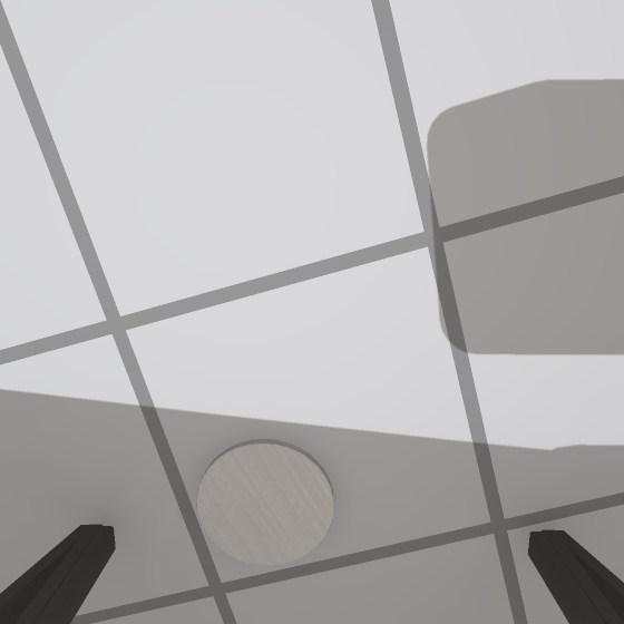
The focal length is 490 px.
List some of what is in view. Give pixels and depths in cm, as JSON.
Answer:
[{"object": "coin", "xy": [265, 501], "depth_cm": 8.6}]

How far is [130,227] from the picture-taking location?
0.078 metres

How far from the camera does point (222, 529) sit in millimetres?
87

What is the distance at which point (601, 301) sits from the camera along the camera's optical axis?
7.8cm

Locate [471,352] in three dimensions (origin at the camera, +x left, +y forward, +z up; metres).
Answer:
(-0.026, 0.081, -0.007)

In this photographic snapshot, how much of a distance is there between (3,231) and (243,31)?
49 mm

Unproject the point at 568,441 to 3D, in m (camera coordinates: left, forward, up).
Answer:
(-0.044, 0.084, -0.022)

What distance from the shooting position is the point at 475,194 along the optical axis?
2.96 inches

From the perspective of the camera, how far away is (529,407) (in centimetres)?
8.3

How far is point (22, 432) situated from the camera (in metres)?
0.086

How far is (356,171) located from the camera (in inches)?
2.94

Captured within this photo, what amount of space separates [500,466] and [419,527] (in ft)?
0.060

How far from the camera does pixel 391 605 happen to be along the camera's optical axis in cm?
9.2
